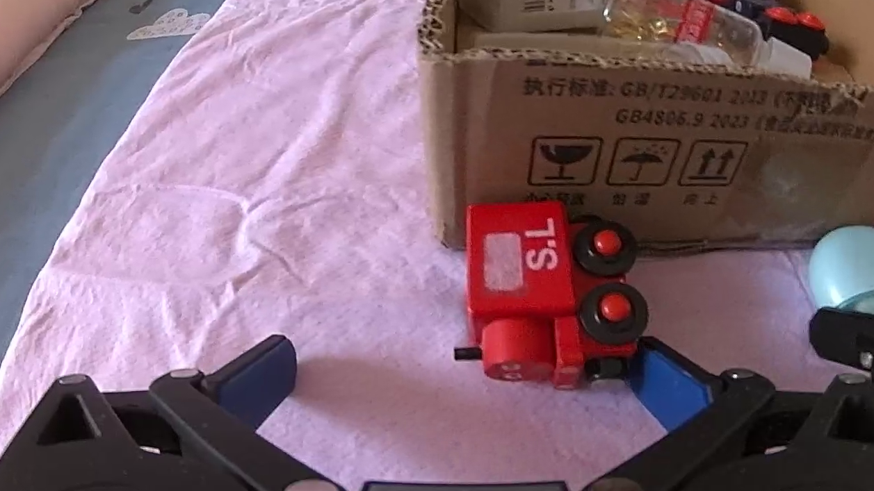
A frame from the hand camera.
1. How far into the scene is the cardboard box, counting from the camera in mm? Leave out the unit.
145
2. Would you mind estimating how wide the red toy train at (553, 308) is in mm? Leave out the unit.
48
